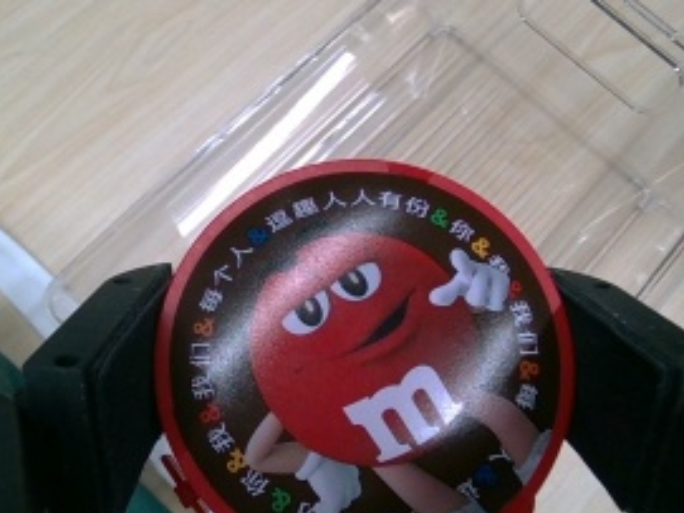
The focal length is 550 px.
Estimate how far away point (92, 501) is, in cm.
7.2
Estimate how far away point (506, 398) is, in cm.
8.1
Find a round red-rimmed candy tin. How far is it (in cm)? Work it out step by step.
Location: (364, 347)
Opposite edges: (157, 368), (571, 368)
Span in pixels = 571 - 157 = 414 px
Actual span ≈ 6.3 cm
Depth = focal length * actual span / span in pixels = 550 * 6.3 / 414 = 8.4 cm
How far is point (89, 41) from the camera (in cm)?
30.4
